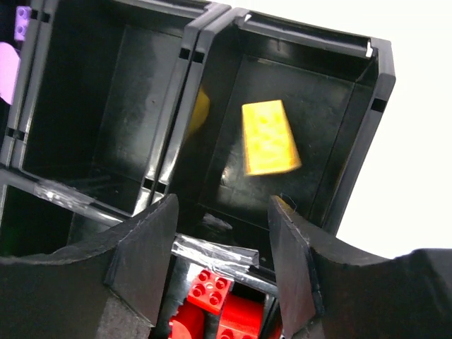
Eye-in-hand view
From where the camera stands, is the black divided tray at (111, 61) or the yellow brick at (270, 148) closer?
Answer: the yellow brick
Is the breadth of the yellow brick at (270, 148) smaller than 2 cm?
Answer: no
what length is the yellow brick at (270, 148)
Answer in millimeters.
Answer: about 57 mm
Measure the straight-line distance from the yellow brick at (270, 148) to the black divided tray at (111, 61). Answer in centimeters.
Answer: about 17.6 cm
